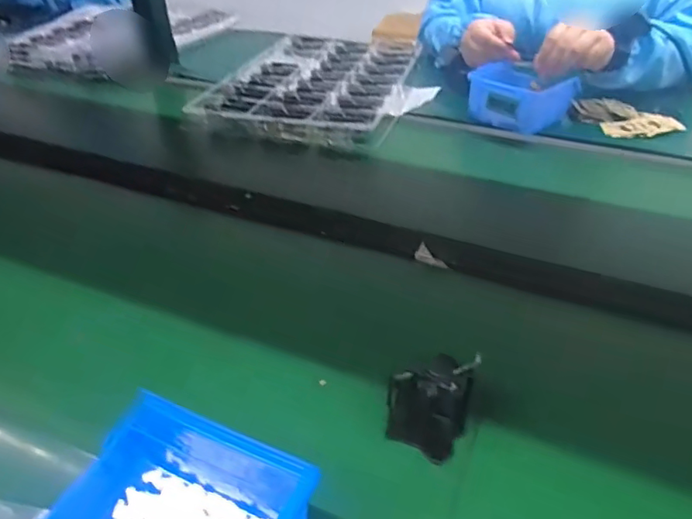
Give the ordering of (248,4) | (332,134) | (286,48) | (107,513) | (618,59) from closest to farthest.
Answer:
(107,513), (332,134), (618,59), (286,48), (248,4)

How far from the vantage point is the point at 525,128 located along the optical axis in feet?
2.442

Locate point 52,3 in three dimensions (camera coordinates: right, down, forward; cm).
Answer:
(-79.7, -69.5, 144.7)

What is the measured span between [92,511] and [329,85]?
0.727m

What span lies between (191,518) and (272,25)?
7.203ft

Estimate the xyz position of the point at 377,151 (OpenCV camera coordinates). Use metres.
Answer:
(0.045, -0.152, 0.740)

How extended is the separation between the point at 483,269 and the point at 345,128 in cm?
26.9

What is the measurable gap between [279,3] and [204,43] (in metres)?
1.144

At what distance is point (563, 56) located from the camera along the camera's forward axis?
0.745m

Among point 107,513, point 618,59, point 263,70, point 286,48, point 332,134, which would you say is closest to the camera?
point 107,513

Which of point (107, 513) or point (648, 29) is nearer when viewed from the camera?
point (107, 513)

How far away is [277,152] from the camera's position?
31.88 inches

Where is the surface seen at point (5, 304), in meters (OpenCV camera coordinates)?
(-0.309, 0.040, 0.485)

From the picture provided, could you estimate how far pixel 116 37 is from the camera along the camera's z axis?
93.8 centimetres

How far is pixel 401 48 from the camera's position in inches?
41.73

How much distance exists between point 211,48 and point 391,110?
580 mm

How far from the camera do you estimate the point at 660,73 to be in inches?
32.66

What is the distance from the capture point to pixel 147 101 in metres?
0.998

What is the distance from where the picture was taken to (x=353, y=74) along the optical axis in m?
0.929

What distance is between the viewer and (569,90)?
0.752 m

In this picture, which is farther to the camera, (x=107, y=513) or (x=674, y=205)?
(x=674, y=205)

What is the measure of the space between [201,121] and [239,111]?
56 millimetres
